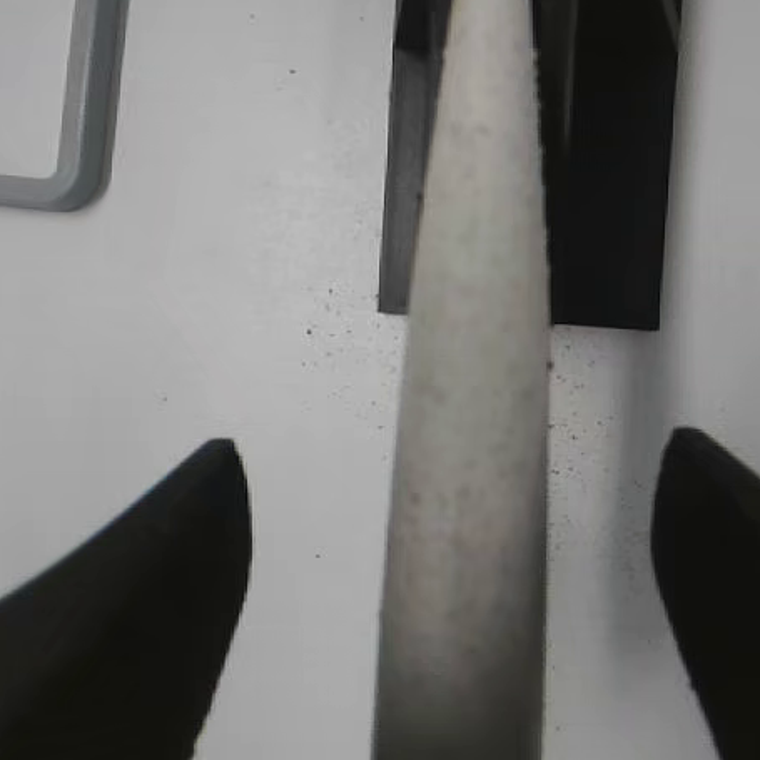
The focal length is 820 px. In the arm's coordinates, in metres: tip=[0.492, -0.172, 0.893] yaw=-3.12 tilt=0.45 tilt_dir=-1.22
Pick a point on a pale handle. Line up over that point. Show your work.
Pale handle: pixel (470, 393)
Going straight down, the gripper lands at: (456, 500)
Gap right in the picture ~ 0.006 m
Gap up in the picture ~ 0.019 m
Picture right, in the arm's axes = (cos(yaw), sin(yaw)) = (cos(-3.12), sin(-3.12)) = (-1.000, -0.022)
Picture up, in the arm's axes = (-sin(yaw), cos(yaw)) = (0.022, -1.000)
Move = gap right * picture right + gap up * picture up = 0.006 * (-1.000, -0.022) + 0.019 * (0.022, -1.000) = (-0.006, -0.019) m
New position = tip + move = (0.492, -0.172) + (-0.006, -0.019) = (0.486, -0.191) m
Length of the move = sqrt((-0.006)**2 + (-0.019)**2) = 0.01992 m
Lined up before moving (within 0.02 m)? 0.01992 < 0.02, so yes
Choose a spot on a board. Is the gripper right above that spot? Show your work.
Board: pixel (79, 166)
Going straight down, the gripper lands at: (456, 500)
Gap right in the picture ~ -0.123 m
Gap up in the picture ~ 0.072 m
Picture right, in the arm's axes = (cos(yaw), sin(yaw)) = (cos(-3.12), sin(-3.12)) = (-1.000, -0.022)
Picture up, in the arm's axes = (-sin(yaw), cos(yaw)) = (0.022, -1.000)
Move = gap right * picture right + gap up * picture up = -0.123 * (-1.000, -0.022) + 0.072 * (0.022, -1.000) = (0.125, -0.069) m
New position = tip + move = (0.492, -0.172) + (0.125, -0.069) = (0.617, -0.241) m
Length of the move = sqrt(0.125**2 + (-0.069)**2) = 0.143 m
Lined up (within 0.02 m)? 0.143 >= 0.02, so no
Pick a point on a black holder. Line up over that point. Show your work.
Black holder: pixel (603, 144)
Going straight down, the gripper lands at: (456, 500)
Gap right in the picture ~ 0.027 m
Gap up in the picture ~ 0.075 m
Picture right, in the arm's axes = (cos(yaw), sin(yaw)) = (cos(-3.12), sin(-3.12)) = (-1.000, -0.022)
Picture up, in the arm's axes = (-sin(yaw), cos(yaw)) = (0.022, -1.000)
Move = gap right * picture right + gap up * picture up = 0.027 * (-1.000, -0.022) + 0.075 * (0.022, -1.000) = (-0.025, -0.076) m
New position = tip + move = (0.492, -0.172) + (-0.025, -0.076) = (0.467, -0.248) m
Length of the move = sqrt((-0.025)**2 + (-0.076)**2) = 0.080 m
Lined up before moving (within 0.02 m)? 0.080 >= 0.02, so no
